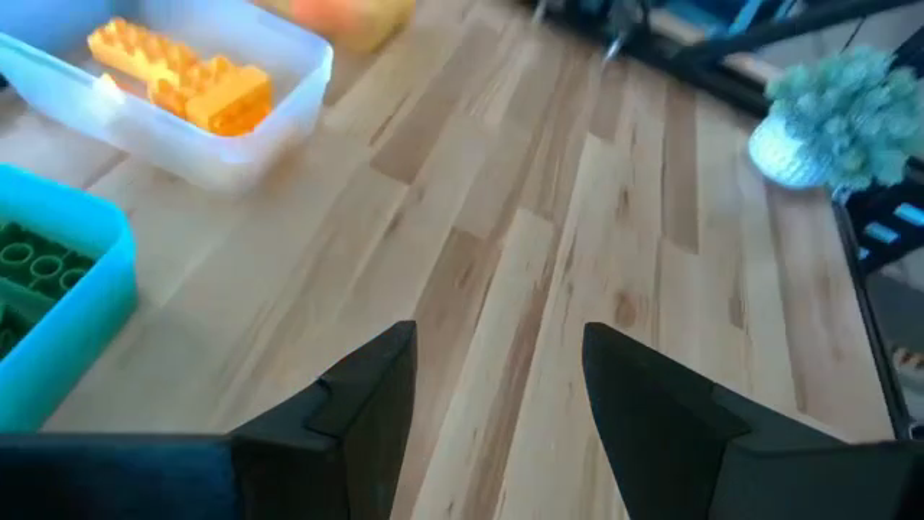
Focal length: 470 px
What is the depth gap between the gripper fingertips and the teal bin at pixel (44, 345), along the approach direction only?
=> Approx. 7.5cm
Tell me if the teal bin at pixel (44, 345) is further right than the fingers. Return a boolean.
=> False
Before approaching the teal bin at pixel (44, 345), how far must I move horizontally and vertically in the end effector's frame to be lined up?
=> Left by 18.8cm, down by 4.4cm
